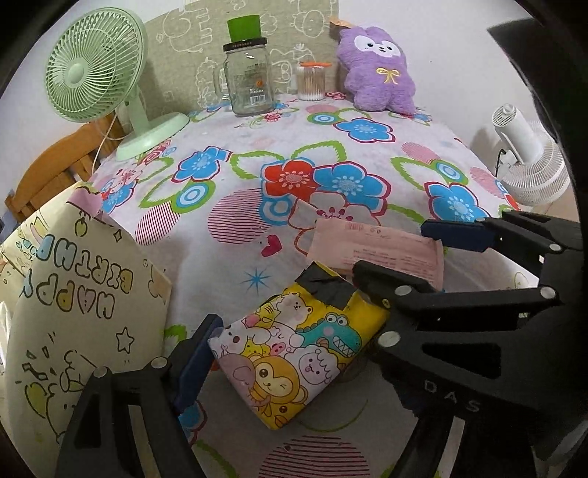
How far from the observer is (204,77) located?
1.138ft

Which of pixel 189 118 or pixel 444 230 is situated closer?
pixel 444 230

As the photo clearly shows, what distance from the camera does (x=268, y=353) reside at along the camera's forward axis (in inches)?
3.46

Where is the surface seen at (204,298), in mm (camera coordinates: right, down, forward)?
(-60, 27, 136)

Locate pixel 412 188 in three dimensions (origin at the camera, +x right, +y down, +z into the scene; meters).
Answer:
(0.108, -0.064, 0.185)

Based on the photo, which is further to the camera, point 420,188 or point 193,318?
point 420,188

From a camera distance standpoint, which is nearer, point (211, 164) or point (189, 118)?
point (211, 164)

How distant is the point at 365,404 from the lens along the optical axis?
0.094 meters

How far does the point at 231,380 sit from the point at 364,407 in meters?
0.067

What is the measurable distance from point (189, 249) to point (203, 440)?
0.438 ft

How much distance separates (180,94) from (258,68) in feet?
0.811

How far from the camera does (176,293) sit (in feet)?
0.456

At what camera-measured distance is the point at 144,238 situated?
0.569 ft

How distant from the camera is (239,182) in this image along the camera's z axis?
0.204 metres

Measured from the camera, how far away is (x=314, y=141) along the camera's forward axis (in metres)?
0.243

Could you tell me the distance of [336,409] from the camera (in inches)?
3.71

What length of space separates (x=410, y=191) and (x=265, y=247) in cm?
13.9
